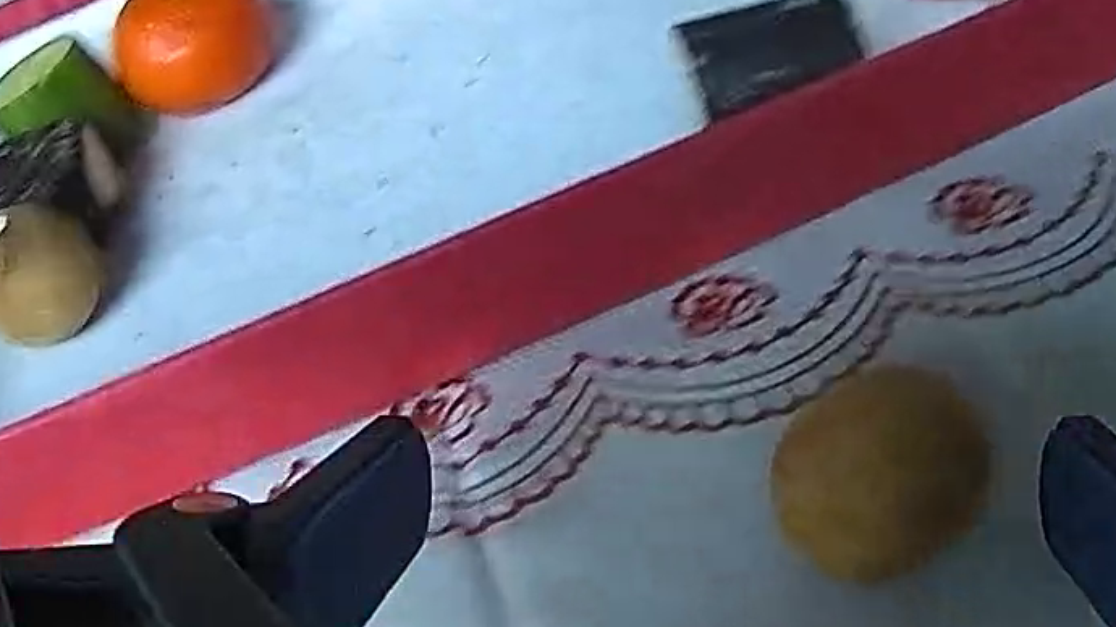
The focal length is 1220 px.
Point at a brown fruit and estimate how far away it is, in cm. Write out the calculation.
Location: (877, 469)
Opposite edges: (788, 544), (973, 402)
Span in the image = √((973 - 788)² + (544 - 402)²) = 233 px
Physical span ≈ 3.1 cm
Depth = focal length · physical span / span in the image = 1220 · 3.1 / 233 = 16.2 cm
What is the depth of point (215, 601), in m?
0.079
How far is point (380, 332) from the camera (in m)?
0.190
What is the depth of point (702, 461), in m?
0.185
